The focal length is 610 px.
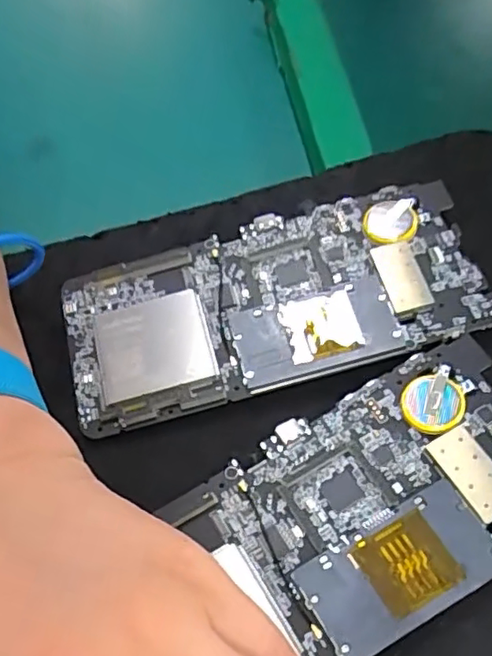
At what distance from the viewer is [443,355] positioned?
211 mm

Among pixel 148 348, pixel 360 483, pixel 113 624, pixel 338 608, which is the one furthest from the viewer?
pixel 148 348

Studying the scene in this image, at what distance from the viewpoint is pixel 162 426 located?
215mm

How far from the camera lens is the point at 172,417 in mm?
215

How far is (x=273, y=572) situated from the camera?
0.588 ft

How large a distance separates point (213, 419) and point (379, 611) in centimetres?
8.6

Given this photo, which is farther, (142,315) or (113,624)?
(142,315)

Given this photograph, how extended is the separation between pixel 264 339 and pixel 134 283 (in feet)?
0.200

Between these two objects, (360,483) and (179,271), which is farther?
(179,271)

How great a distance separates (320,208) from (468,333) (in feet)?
0.258

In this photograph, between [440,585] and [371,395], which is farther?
[371,395]

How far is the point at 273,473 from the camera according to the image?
0.196 m

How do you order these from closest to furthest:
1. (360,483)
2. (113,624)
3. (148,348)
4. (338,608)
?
(113,624) < (338,608) < (360,483) < (148,348)

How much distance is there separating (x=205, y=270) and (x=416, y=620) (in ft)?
0.490

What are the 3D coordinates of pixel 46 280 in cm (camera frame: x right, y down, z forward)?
(-8.2, -1.7, 25.5)

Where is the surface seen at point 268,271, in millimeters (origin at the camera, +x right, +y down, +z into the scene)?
(8, -19, 242)

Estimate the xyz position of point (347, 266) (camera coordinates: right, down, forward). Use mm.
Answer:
(39, -21, 240)

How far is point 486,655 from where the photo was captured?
0.167 metres

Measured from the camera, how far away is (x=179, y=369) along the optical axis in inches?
8.72

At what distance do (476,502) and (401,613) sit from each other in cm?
4.2

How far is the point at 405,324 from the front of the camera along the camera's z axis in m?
0.222

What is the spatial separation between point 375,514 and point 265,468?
0.038 metres

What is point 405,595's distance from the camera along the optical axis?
6.66 inches
